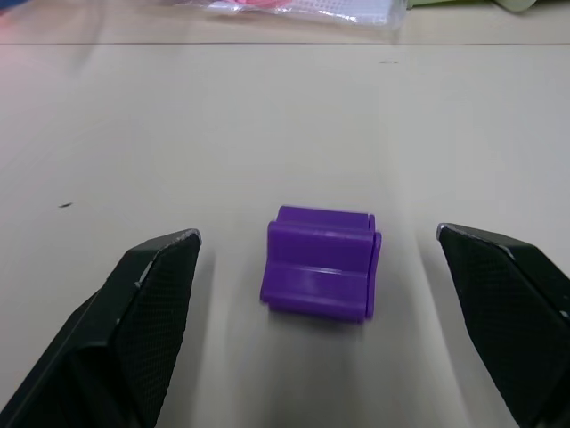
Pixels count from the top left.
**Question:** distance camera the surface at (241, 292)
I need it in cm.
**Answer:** 11.4 cm

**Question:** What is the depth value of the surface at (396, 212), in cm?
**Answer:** 13.1 cm

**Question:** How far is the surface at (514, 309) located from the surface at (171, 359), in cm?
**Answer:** 7.4 cm

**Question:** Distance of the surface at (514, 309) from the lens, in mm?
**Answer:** 68 mm

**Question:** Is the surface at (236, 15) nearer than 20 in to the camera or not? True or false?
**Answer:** True

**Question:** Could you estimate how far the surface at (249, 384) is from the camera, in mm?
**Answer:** 98 mm

